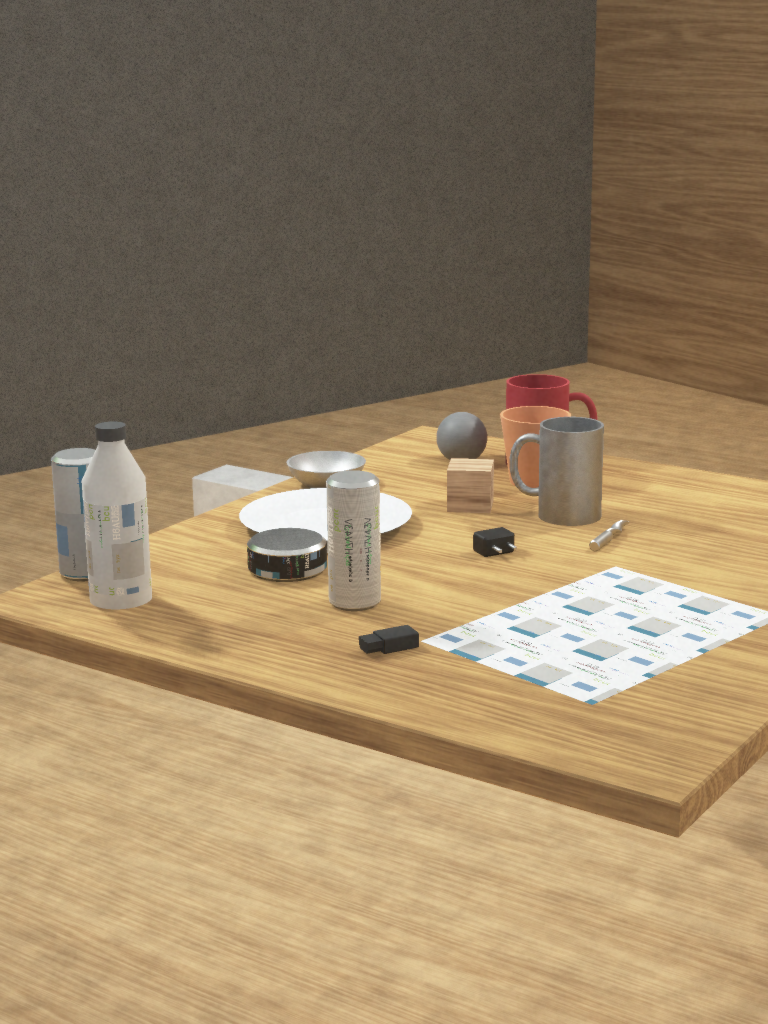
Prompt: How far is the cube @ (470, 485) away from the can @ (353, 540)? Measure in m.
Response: 0.35 meters.

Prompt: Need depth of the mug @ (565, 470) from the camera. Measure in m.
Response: 1.91 meters.

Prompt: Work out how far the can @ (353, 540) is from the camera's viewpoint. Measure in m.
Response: 1.65 meters.

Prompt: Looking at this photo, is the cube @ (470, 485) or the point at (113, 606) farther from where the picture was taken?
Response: The cube @ (470, 485).

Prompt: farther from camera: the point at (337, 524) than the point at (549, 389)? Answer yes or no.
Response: No.

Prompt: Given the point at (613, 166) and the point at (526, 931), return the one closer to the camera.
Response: The point at (526, 931).

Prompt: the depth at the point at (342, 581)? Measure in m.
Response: 1.67 meters.

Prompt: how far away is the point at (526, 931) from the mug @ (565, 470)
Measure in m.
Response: 1.05 meters.

